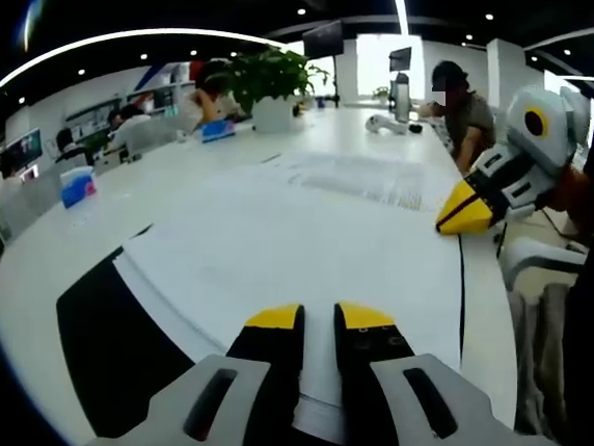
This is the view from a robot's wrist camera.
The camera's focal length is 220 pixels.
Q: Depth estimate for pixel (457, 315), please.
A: Maybe 9.7 centimeters.
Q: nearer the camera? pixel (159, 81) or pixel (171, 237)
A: Pixel (171, 237) is nearer the lens.
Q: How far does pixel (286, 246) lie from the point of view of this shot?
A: 17.5 centimeters.
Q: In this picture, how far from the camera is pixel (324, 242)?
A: About 17.4 centimeters from the camera.
